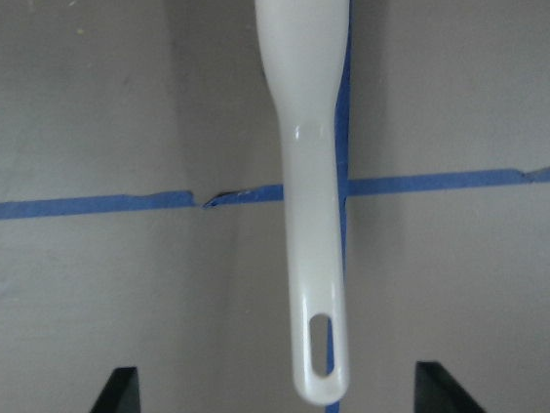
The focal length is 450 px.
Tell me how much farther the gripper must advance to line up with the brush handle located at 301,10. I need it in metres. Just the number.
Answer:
0.034
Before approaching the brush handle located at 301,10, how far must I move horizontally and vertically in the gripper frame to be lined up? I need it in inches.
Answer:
right: 0.5 and up: 5.3
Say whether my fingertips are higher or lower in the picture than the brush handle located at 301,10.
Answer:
lower
